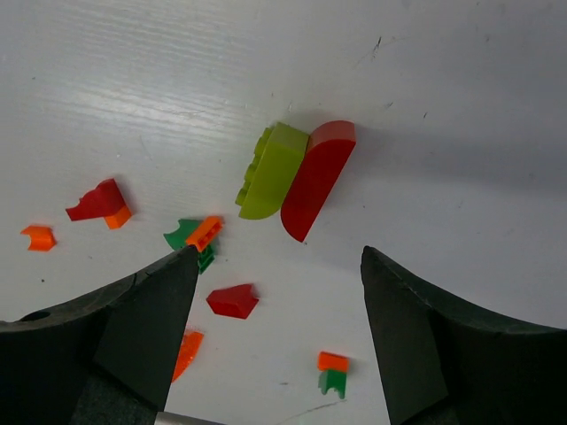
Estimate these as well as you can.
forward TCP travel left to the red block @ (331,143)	5 cm
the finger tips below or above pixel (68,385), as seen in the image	above
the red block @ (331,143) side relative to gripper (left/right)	right
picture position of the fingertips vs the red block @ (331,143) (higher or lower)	lower
